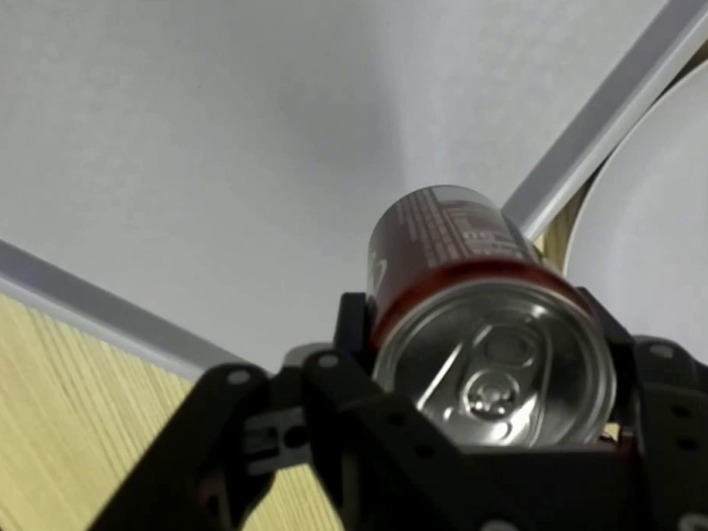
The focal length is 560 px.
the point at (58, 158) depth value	287 millimeters.
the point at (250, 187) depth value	296 millimeters.
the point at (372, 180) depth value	296 millimeters.
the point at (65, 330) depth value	334 millimeters.
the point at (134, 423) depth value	367 millimeters.
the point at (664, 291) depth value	330 millimeters.
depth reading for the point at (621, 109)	269 millimeters.
